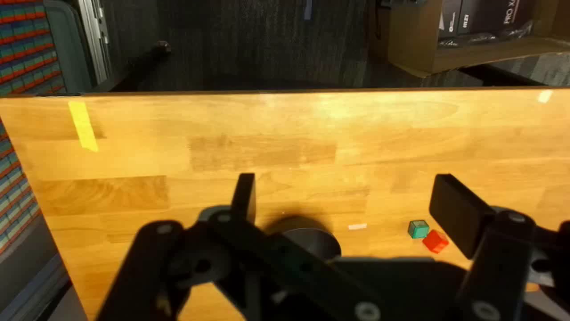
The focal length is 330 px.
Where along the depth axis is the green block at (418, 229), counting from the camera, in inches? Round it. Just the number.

28

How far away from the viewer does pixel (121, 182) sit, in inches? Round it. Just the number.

23

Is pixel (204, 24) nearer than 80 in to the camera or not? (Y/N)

Y

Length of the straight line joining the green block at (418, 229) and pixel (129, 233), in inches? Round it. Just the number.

23

